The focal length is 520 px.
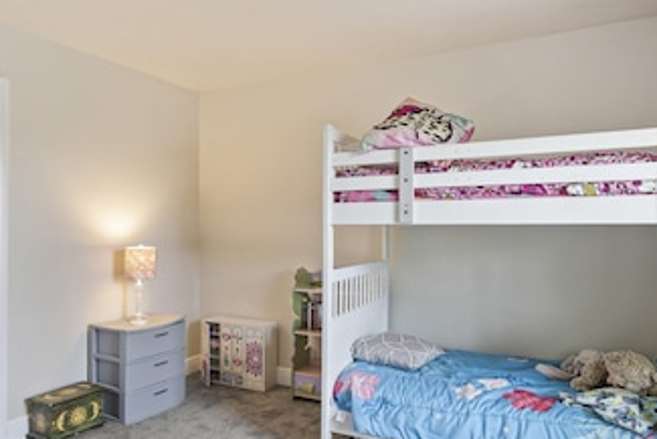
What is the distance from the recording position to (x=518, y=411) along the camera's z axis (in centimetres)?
235

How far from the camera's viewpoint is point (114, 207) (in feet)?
12.3

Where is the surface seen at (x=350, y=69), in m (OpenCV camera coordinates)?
(0.15, -1.12, 3.99)

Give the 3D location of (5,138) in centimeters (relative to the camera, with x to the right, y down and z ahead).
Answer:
(-190, -47, 297)

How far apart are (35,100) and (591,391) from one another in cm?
353

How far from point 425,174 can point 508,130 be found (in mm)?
1203

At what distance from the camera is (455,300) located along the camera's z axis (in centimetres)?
356

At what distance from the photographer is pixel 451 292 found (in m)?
3.58

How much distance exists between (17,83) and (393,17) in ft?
7.52

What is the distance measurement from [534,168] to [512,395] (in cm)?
106

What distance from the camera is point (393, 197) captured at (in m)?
2.64

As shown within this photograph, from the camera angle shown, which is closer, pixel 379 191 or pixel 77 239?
pixel 379 191

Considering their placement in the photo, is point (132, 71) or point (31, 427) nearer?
point (31, 427)

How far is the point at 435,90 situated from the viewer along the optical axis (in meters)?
3.69

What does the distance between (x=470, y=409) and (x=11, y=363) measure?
8.58 ft

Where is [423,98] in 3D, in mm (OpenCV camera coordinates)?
(650, -841, 3718)

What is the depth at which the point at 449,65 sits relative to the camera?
365 cm

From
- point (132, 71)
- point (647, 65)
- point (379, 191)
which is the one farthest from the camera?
point (132, 71)

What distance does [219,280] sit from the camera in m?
4.53

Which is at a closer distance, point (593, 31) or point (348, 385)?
point (348, 385)

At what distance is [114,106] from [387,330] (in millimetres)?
2558

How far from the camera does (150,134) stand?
13.5 ft

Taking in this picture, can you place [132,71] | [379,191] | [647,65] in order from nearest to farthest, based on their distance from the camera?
[379,191]
[647,65]
[132,71]
